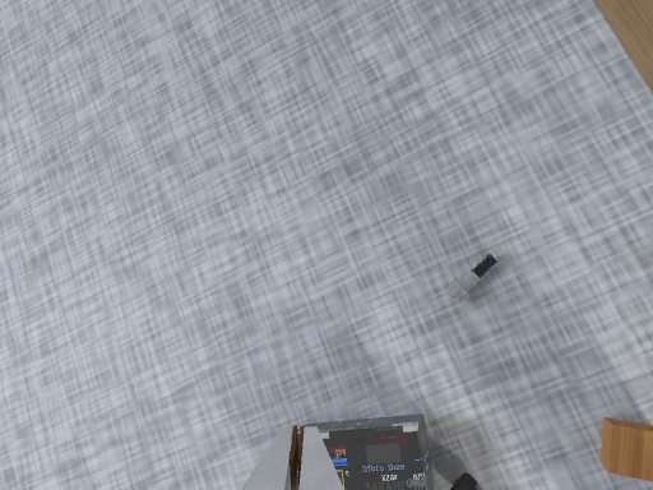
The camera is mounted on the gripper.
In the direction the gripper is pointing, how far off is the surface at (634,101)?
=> Roughly 245 mm.
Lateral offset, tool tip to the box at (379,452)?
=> Roughly 43 mm right for the box at (379,452).
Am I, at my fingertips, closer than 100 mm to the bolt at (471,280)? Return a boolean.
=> False
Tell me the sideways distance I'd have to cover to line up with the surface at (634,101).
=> Roughly 228 mm right.
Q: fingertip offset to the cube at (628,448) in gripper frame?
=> 192 mm right, 95 mm down and 153 mm forward to get there.
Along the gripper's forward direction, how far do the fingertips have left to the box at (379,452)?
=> It's 175 mm.
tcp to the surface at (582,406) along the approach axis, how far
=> 191 mm along the approach axis.
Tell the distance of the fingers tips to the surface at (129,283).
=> 364 mm.
